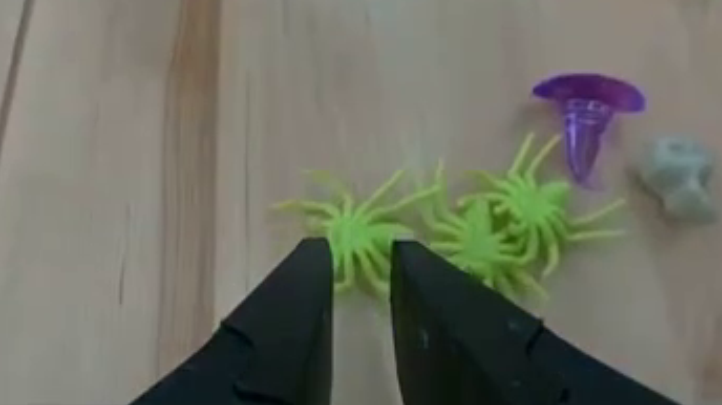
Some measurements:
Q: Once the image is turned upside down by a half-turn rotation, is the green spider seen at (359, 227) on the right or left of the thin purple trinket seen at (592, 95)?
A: Right.
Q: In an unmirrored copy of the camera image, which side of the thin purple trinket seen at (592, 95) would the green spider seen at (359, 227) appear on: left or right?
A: Left.
